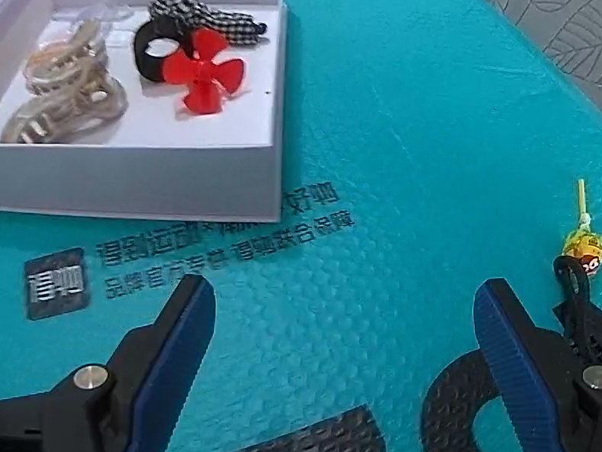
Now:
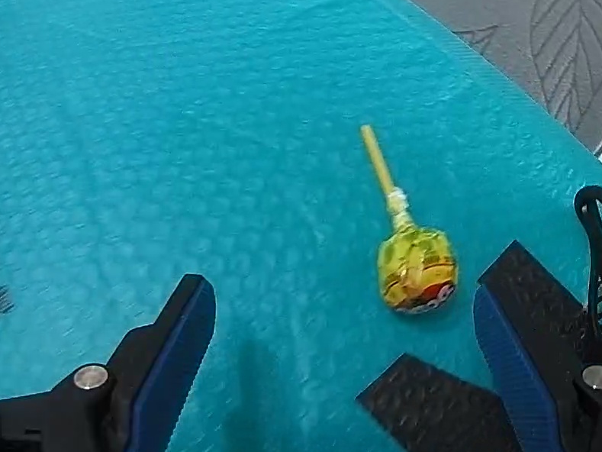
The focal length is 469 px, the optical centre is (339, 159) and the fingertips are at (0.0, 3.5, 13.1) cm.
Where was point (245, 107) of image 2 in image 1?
[493, 144]
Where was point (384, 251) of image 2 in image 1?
[576, 232]
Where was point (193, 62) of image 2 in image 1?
[457, 110]
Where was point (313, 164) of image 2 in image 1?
[534, 185]
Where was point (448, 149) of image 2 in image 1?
out of view
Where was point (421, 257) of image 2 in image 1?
[587, 241]
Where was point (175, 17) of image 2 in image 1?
[443, 78]
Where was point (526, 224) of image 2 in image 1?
out of view
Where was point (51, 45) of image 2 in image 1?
[358, 72]
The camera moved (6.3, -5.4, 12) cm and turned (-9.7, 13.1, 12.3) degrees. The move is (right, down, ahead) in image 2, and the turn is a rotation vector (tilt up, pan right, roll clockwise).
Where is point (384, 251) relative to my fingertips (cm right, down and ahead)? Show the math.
In image 1: (576, 232)
Lens distortion: noticeable, but triangulation still works here
Without the rotation = (576, 232) rotated by (9.7, -13.1, -12.3) degrees = (454, 113)
Disparity in y = 113 - 251 = -138 px
Pixels from centre = 113 - 159 = -46 px
Depth = (focal length * move down - pixels from centre * move ahead) / disparity = (469 * (-5.4) - (-46) * 12) / (-138) = (-2532.6 - (-552)) / (-138) = -1980.6 / (-138) = 14.4 cm
Right of the camera = (x - centre x) * depth / focal length = (384 - 339) * 14.4 / 469 = 1.4 cm
Down from the camera = (y - centre y) * depth / focal length = (251 - 159) * 14.4 / 469 = 2.8 cm
Offset = (right, down, depth) - fingertips = (1.4, 2.8, 14.4) - (0.0, 3.5, 13.1) = (1.4, -0.7, 1.3) cm
If I closed now, would that point be between the fingertips? maybe
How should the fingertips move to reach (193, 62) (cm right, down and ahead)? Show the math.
In image 1: (457, 110)
Lens distortion: too large to triangulate
Depth ~ 19.6 cm
Right of the camera ~ -6.4 cm
Down from the camera ~ -4.2 cm
Offset = (right, down, depth) - fingertips = (-6.4, -4.2, 19.6) - (0.0, 3.5, 13.1) = (-6.4, -7.7, 6.5) cm
If I closed now, would that point be between the fingertips? no
